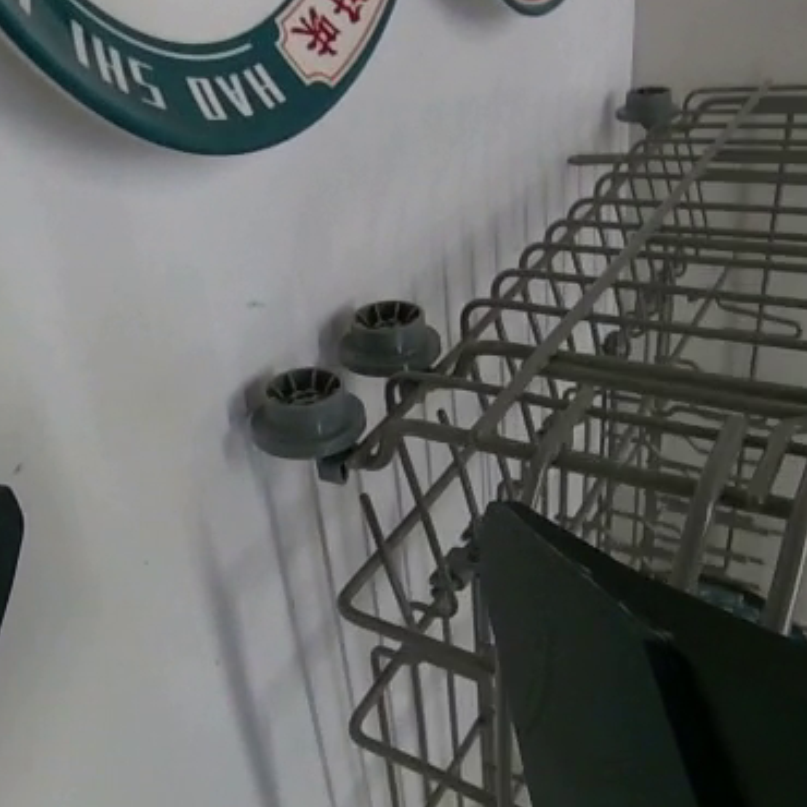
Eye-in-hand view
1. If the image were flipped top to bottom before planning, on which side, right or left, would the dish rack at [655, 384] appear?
right
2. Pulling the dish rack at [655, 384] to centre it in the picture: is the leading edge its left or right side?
left
